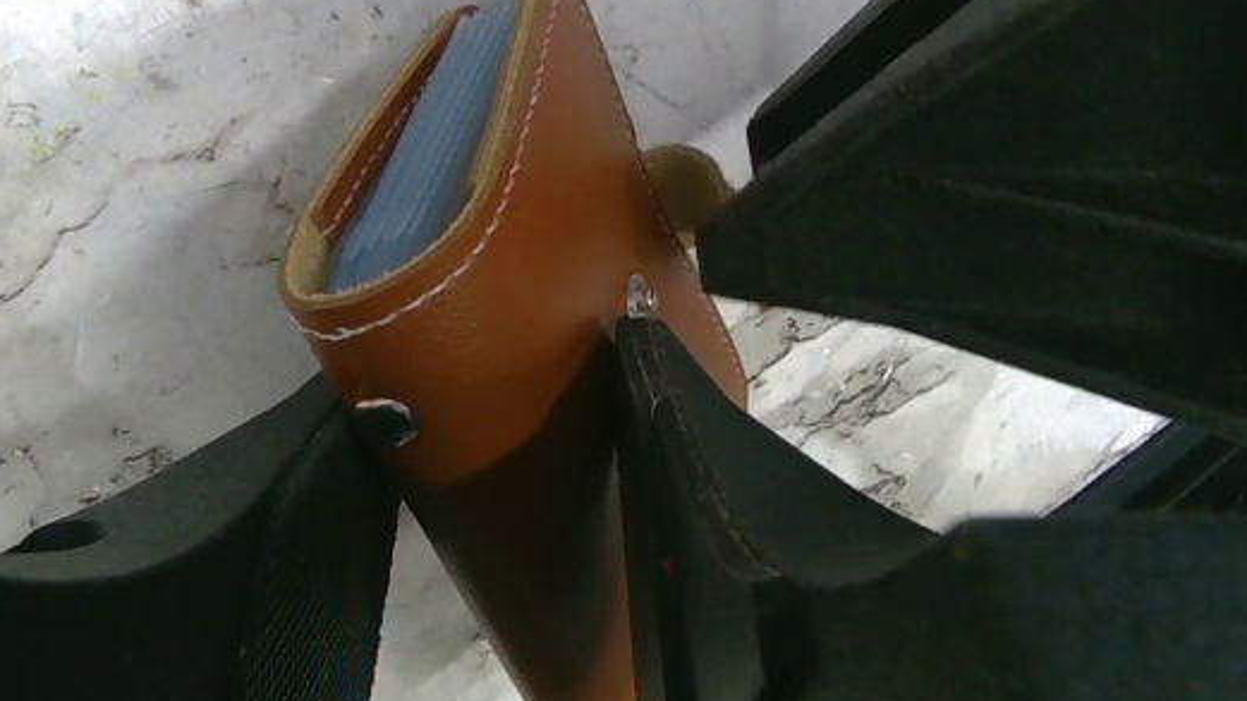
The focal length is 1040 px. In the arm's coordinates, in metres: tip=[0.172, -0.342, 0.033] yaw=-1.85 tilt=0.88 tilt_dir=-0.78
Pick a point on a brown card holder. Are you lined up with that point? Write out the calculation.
Brown card holder: at (472, 336)
Going straight down, the gripper lands at: (438, 307)
Error right in the image ≈ -0.024 m, ignoring height (the point only appears right of the landing spot because of the viewpoint)
Error up in the image ≈ 0.012 m, ignoring height (the point only appears below the landing spot because of the viewpoint)
Image right, in the arm's axes = (cos(yaw), sin(yaw)) = (cos(-1.85), sin(-1.85)) = (-0.276, -0.961)
Image up, in the arm's axes = (-sin(yaw), cos(yaw)) = (0.961, -0.276)
Move = error right × image right + error up × image up = -0.024 × (-0.276, -0.961) + 0.012 × (0.961, -0.276) = (0.018, 0.020) m
New position = tip + move = (0.172, -0.342) + (0.018, 0.020) = (0.190, -0.322) m
Distance to move = √(0.018² + 0.020²) = 0.027 m
Lined up (within 0.02 m)? 0.027 ≥ 0.02, so no
